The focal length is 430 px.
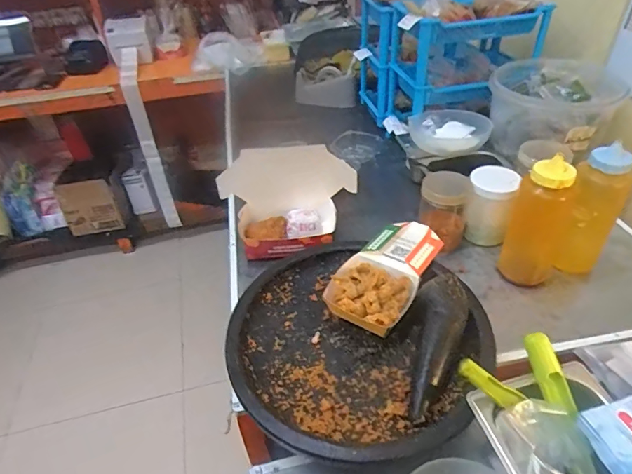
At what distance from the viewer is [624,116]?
0.89m

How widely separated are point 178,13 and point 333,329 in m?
1.60

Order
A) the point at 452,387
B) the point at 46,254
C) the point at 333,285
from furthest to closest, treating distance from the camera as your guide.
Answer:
the point at 46,254 > the point at 333,285 > the point at 452,387

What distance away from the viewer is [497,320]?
72.5 centimetres

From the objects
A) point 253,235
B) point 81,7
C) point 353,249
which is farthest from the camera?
point 81,7

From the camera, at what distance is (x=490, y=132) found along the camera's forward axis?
0.88m

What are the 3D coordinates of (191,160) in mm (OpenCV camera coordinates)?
(-614, -376, 2131)

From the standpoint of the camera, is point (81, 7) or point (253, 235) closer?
point (253, 235)

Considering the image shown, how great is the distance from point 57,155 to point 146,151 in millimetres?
357

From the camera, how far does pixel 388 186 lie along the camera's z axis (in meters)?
1.05

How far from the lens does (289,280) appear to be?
0.71 meters

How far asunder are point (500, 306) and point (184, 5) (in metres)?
1.62

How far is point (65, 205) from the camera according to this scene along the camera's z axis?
5.429 feet

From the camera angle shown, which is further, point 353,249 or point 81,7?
point 81,7

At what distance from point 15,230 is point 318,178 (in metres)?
1.43

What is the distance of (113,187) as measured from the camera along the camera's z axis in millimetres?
1756

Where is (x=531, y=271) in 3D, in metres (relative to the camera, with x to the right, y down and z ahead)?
(0.368, 0.059, 0.735)

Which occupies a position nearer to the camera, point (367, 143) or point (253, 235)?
point (253, 235)

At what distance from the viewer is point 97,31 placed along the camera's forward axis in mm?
1414

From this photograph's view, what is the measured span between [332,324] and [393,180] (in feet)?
1.68

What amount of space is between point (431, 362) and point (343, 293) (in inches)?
6.27

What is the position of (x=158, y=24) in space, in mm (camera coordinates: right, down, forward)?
(-636, -858, 1736)

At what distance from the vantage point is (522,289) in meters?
0.75
